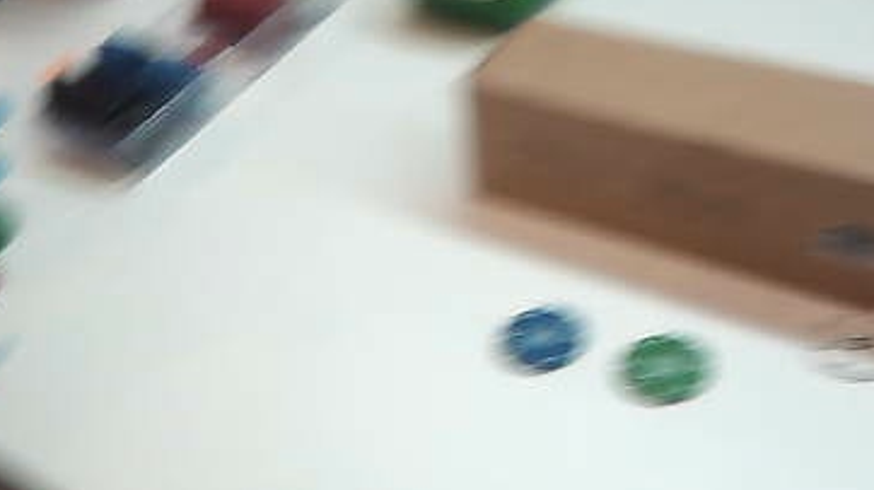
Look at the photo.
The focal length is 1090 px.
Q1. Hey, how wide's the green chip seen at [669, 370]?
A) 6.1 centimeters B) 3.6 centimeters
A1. B

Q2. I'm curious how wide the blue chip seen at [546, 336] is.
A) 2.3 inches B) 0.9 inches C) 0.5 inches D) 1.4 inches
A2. D

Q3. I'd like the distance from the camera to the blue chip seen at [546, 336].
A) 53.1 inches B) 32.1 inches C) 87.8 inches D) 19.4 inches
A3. D

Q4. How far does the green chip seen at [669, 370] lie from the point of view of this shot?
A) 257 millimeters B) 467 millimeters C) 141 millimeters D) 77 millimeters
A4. B

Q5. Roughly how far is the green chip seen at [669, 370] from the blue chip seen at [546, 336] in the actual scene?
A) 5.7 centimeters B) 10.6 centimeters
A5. A

